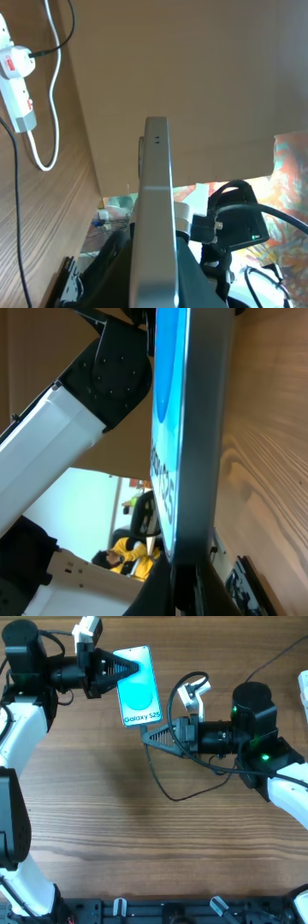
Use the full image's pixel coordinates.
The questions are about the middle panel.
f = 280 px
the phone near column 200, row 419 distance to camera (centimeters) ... 4.7
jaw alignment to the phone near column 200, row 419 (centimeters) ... right: 0.3 and up: 5.8
